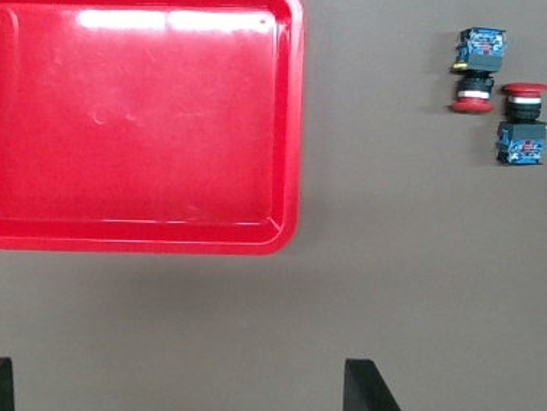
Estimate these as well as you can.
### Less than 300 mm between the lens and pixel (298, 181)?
No.

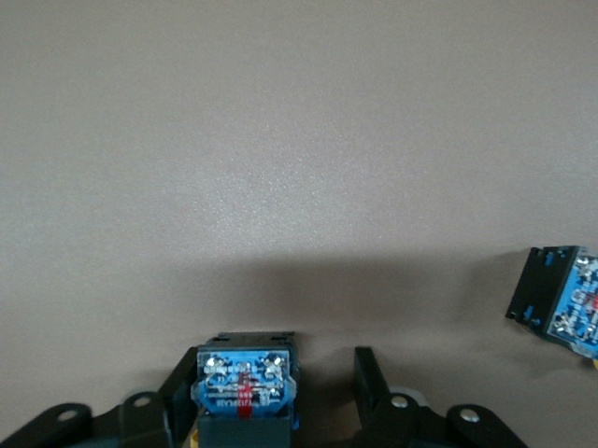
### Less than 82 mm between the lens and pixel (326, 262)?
No.

